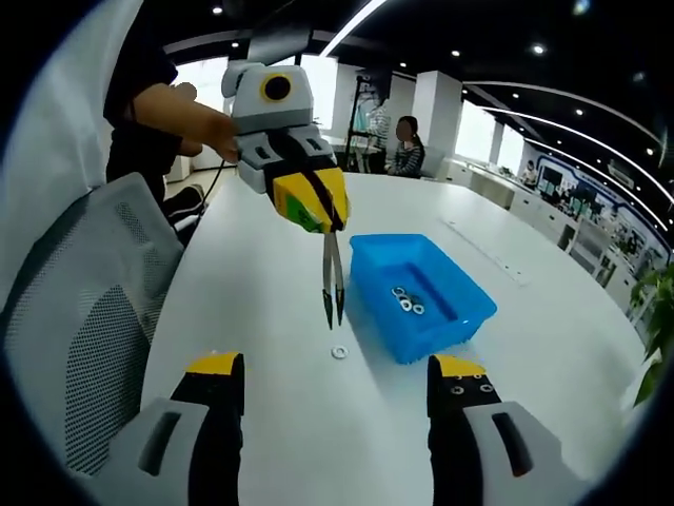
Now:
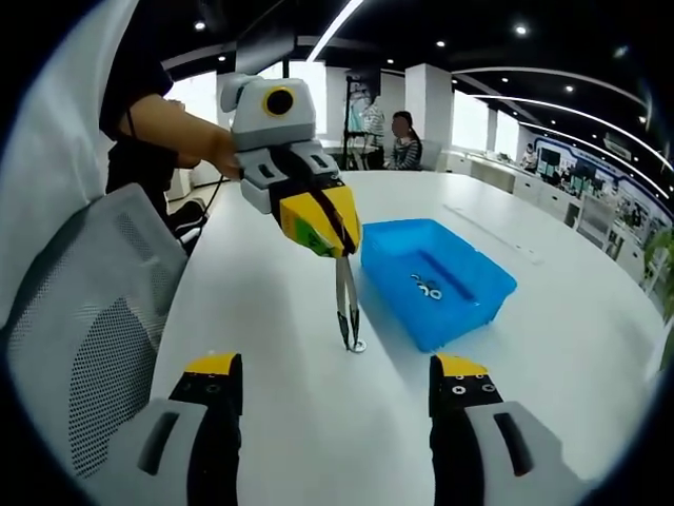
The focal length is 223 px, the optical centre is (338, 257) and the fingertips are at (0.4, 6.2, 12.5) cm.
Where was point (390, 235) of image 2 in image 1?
[379, 248]
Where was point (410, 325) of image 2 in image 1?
[390, 337]
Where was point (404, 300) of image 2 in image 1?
[387, 313]
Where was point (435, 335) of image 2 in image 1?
[414, 349]
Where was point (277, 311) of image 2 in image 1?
[265, 310]
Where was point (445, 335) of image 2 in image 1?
[424, 350]
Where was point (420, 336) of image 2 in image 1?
[399, 349]
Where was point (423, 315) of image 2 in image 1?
[404, 329]
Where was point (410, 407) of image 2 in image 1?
[384, 415]
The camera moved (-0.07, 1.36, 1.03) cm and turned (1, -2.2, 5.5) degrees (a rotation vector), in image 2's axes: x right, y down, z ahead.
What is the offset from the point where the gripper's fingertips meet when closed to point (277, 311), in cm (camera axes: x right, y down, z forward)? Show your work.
Same point in image 1: (265, 310)
Lens distortion: too large to triangulate
Depth ≈ 21.7 cm
Right of the camera ≈ -6.2 cm
Down from the camera ≈ 5.5 cm
From the fingertips = (right, down, depth) - fingertips = (-6.2, 5.5, 21.7) - (0.4, 6.2, 12.5) = (-6.6, -0.7, 9.2) cm
Between the fingers? no
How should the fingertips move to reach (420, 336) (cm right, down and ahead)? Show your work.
Same point in image 1: (399, 349)
Lens distortion: small
With the camera's turn undone = (399, 349) rotated by (-1, 2.2, -5.5) degrees = (418, 348)
Parallax in y = 348 - 336 = 12 px
Pixels from centre = 348 - 257 = 91 px
Depth = (focal length * move down - pixels from centre * move ahead) / parallax = (223 * 1.36 - 91 * 1.03) / 12 = (303.28 - 93.73) / 12 = 209.55 / 12 = 17.5 cm
Right of the camera ≈ 7.1 cm
Down from the camera ≈ 6.8 cm
From the fingertips = (right, down, depth) - fingertips = (7.1, 6.8, 17.5) - (0.4, 6.2, 12.5) = (6.7, 0.6, 5.0) cm
Between the fingers? no
